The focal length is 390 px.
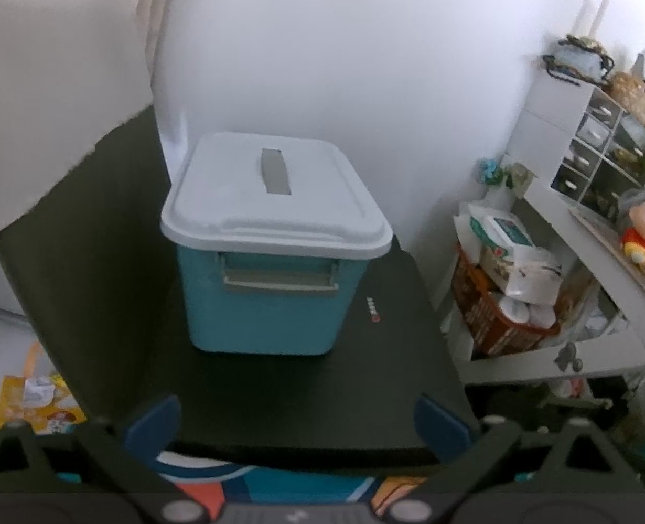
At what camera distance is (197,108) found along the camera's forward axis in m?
0.550

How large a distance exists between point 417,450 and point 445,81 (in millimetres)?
535

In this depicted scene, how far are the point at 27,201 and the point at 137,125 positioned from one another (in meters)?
0.274

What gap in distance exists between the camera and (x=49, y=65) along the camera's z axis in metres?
0.210

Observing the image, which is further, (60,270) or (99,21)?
(99,21)

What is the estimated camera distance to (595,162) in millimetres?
476

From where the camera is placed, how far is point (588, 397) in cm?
74.4

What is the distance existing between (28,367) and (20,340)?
0.133m

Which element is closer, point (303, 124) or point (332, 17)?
point (332, 17)

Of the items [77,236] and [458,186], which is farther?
[458,186]

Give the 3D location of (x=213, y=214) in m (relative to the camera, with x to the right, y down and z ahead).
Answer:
(-0.082, -0.037, 0.284)

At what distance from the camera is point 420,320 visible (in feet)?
1.564

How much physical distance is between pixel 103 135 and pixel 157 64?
253 millimetres

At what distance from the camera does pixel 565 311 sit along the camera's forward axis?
0.576 meters

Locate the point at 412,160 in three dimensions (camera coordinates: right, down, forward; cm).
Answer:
(15.3, -17.4, 63.1)

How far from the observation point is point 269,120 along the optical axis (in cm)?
57.5

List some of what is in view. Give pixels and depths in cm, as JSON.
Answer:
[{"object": "blue storage box", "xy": [268, 296], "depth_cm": 32.1}, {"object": "black table", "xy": [379, 354], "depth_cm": 40.1}]

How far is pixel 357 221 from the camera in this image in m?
0.320
